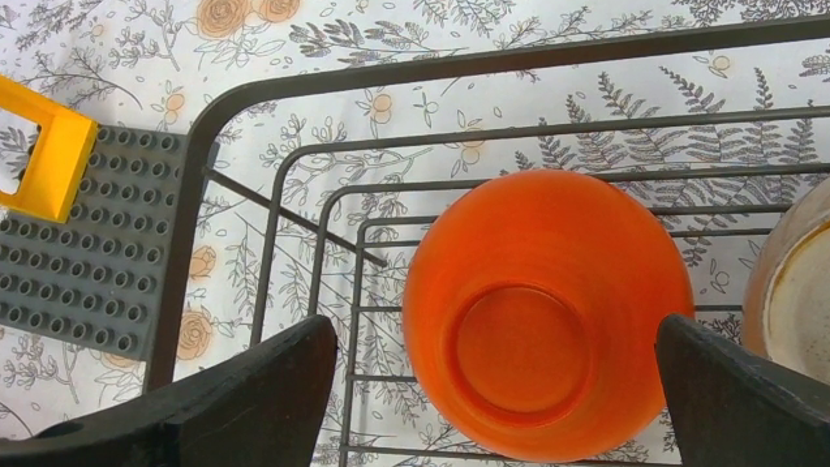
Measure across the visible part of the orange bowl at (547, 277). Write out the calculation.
Actual size: about 10.1 cm
Opposite edges: (500, 453), (586, 176)
Size in pixels = sqrt((586 - 500)^2 + (453 - 176)^2) = 290 px
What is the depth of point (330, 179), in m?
0.303
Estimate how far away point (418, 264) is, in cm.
20.1
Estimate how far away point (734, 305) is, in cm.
24.2
